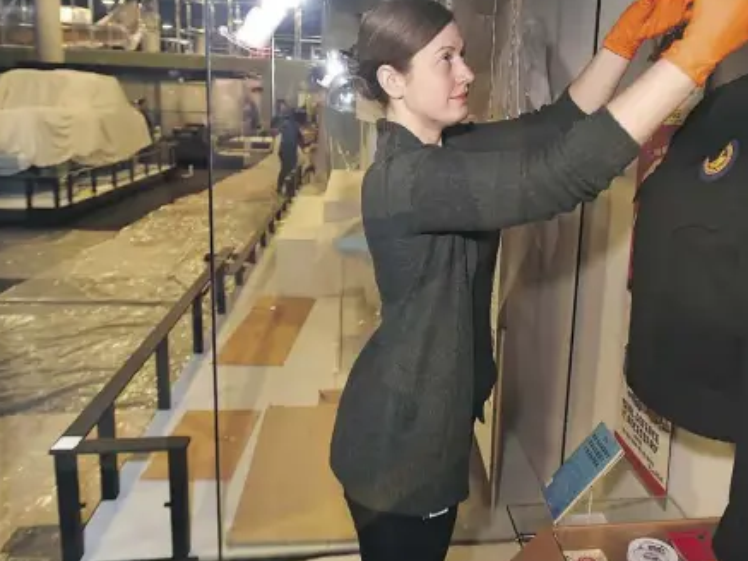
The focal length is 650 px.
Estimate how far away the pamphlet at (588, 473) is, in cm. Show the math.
Edges: (615, 435), (547, 507)
Physical size ≈ 17.2 cm
Size in the image = sqrt((615 - 547)^2 + (507 - 435)^2) = 99 px
Distance from the camera = focal length * physical size / size in the image = 650 * 17.2 / 99 = 112.9 cm
